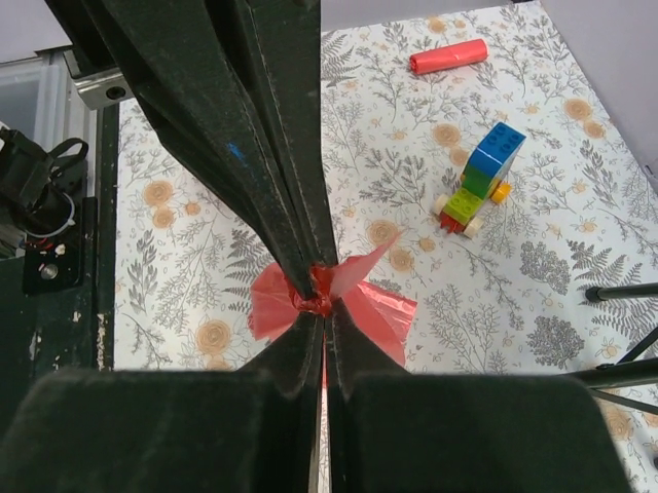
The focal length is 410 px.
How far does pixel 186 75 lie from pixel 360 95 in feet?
1.825

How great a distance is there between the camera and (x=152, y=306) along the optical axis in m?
0.476

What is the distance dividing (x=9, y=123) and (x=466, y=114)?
0.676 metres

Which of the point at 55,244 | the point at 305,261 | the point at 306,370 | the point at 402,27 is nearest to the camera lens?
the point at 306,370

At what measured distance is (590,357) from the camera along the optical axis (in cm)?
44.3

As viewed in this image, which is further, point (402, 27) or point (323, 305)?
point (402, 27)

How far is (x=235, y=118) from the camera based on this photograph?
3.63 inches

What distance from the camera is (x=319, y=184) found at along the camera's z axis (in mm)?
107

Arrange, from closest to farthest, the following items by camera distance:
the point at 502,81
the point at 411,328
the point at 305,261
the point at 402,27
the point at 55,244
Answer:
the point at 305,261 < the point at 411,328 < the point at 55,244 < the point at 502,81 < the point at 402,27

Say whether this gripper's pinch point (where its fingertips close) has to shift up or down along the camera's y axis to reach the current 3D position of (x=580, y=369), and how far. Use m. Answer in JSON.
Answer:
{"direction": "down", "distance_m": 0.111}

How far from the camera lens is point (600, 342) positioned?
450 millimetres

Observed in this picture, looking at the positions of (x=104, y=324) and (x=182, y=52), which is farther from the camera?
(x=104, y=324)

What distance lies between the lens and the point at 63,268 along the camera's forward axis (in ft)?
1.616

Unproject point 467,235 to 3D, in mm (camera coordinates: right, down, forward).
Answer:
(170, -19, 498)

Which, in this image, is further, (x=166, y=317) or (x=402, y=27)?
(x=402, y=27)

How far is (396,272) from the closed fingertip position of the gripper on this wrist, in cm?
34.8

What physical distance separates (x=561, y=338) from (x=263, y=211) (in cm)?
46.0

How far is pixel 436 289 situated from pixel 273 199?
1.327ft

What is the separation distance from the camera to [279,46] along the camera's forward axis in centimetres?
8.9

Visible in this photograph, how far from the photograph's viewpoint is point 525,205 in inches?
20.51

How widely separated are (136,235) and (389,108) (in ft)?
1.283

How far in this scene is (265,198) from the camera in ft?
0.337

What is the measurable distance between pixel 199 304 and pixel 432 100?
434 millimetres

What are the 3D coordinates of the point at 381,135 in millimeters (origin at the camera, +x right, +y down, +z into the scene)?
(74, -164, 569)

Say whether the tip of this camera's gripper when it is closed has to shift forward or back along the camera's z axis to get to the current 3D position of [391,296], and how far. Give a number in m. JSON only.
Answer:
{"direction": "forward", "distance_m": 0.324}

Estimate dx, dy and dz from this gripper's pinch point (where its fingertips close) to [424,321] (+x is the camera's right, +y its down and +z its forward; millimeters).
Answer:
(110, 62, 314)

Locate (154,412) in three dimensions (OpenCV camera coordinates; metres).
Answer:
(-0.014, 0.013, 0.032)
